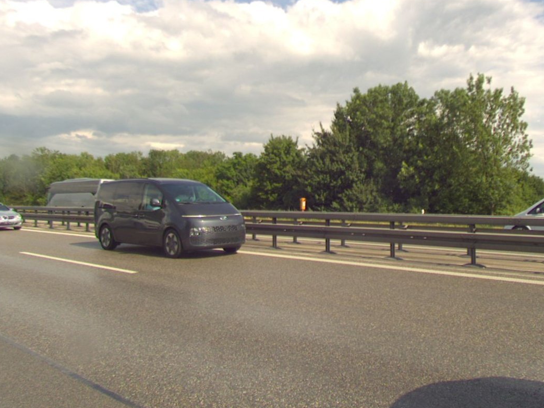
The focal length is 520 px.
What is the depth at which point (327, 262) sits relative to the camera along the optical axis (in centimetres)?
1167

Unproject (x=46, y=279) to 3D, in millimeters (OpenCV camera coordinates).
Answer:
(-4090, 1334, 9822)

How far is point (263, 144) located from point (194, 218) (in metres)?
39.8

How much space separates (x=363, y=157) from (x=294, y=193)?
23.5ft

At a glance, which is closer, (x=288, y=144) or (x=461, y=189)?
(x=461, y=189)

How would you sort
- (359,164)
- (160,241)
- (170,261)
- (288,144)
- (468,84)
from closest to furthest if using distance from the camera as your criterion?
(170,261) < (160,241) < (468,84) < (359,164) < (288,144)

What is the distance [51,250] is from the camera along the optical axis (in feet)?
49.7

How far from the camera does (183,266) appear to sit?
1128 centimetres

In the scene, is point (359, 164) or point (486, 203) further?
point (359, 164)

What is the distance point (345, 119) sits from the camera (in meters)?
50.7

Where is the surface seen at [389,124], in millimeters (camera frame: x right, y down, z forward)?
(11107, -7239, 48083)

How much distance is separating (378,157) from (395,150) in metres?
2.68

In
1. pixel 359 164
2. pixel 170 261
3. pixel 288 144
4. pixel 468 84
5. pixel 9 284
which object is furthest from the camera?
pixel 288 144

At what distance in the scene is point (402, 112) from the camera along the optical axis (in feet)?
147

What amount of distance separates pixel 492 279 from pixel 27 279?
323 inches

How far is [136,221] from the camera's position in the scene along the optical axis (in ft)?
45.2

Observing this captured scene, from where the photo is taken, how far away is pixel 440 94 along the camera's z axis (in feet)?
132

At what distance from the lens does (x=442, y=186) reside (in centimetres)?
4074

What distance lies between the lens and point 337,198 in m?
43.3

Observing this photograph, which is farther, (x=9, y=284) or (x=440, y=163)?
(x=440, y=163)

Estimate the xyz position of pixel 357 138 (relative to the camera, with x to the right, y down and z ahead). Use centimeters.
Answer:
(798, -592, 4776)

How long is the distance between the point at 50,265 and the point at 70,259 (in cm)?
98

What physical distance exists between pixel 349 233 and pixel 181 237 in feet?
13.3
